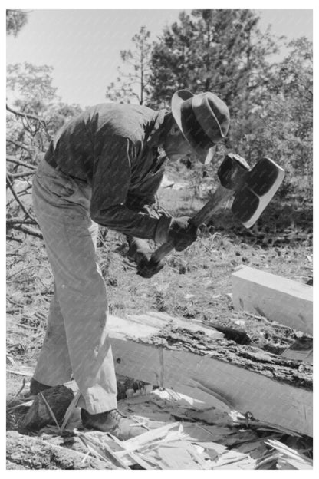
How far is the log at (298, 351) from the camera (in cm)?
357.4
